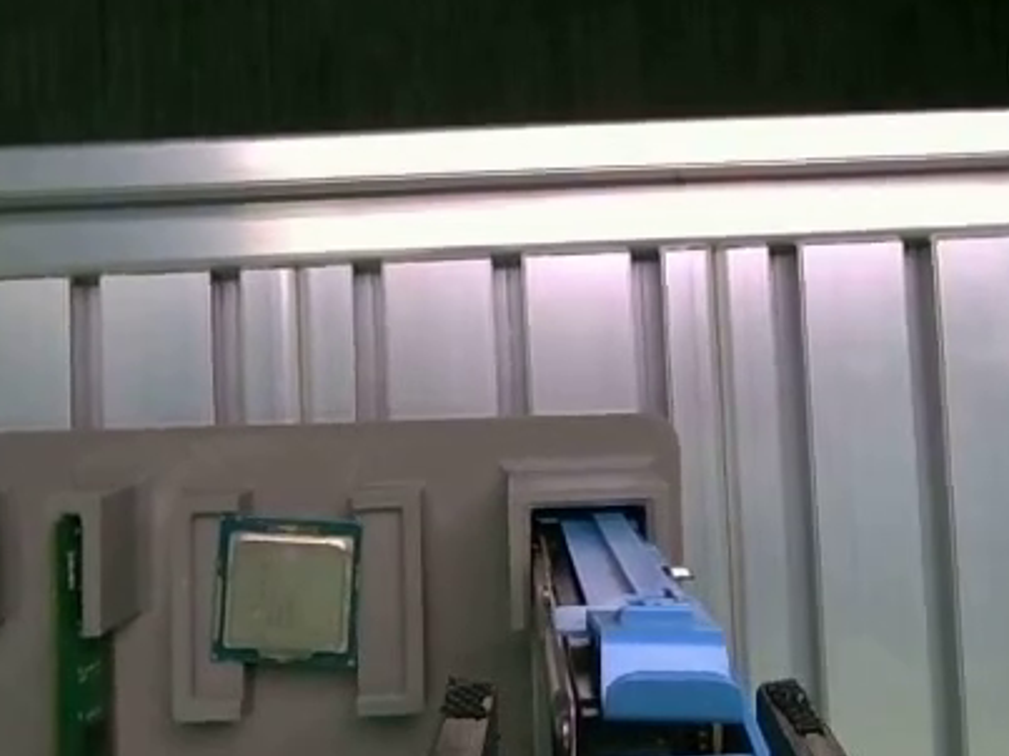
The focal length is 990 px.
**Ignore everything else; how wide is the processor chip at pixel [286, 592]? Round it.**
4cm.

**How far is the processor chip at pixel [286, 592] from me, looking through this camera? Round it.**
26cm.

